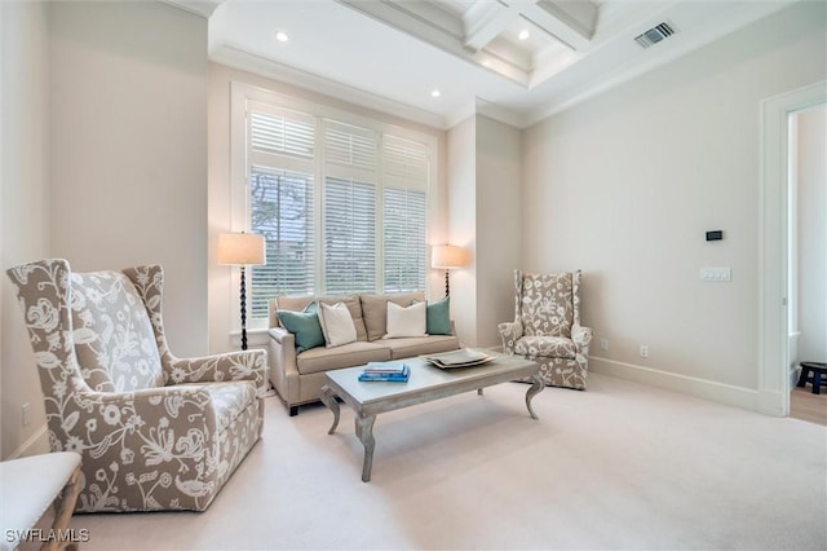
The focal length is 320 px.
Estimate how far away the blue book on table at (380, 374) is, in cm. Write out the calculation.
Opposite edges: (360, 373), (410, 373)
Actual size ≈ 31.9 cm
Size in the image = 410 - 360 = 50 px
Distance from the camera = focal length × actual size / size in the image = 320 × 31.9 / 50 = 204.2 cm
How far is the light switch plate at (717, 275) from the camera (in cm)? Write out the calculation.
Opposite edges: (699, 274), (731, 274)
Actual size ≈ 28.7 cm
Size in the image = 731 - 699 = 32 px
Distance from the camera = focal length × actual size / size in the image = 320 × 28.7 / 32 = 287.0 cm
